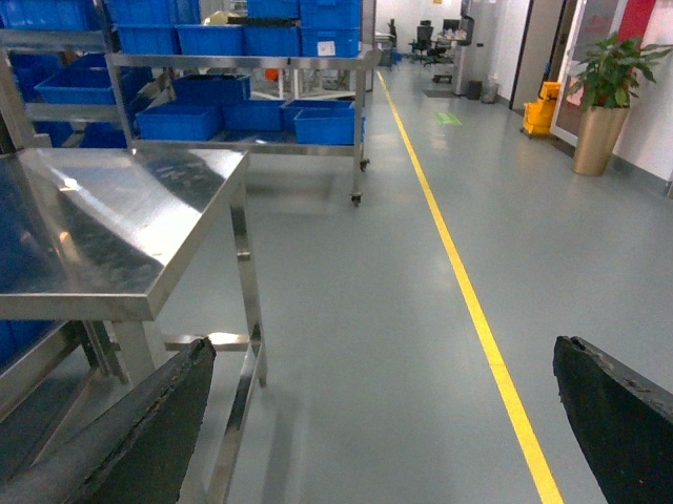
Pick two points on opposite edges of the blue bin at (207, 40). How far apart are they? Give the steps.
True size: about 34.9 cm
Edge pixels: (180, 40), (242, 40)
Apparent size = 242 - 180 = 62 px
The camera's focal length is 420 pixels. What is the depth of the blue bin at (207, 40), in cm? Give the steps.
Distance = focal length * true size / apparent size = 420 * 34.9 / 62 = 236.4 cm
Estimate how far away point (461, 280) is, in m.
2.002
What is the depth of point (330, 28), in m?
2.424
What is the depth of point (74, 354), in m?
1.518
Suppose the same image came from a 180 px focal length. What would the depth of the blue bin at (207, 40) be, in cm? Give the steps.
Distance = focal length * true size / apparent size = 180 * 34.9 / 62 = 101.3 cm
